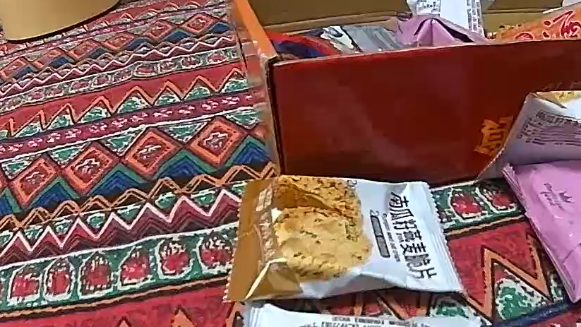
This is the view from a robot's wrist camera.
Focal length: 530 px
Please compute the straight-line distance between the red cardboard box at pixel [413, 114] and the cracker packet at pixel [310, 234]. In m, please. About 0.064m, straight-line.
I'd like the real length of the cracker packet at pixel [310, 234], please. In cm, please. It measures roughly 7.7cm.
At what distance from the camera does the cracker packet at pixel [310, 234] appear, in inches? 7.2in or so.
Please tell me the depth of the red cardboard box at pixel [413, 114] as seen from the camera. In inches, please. That's 8.0in.
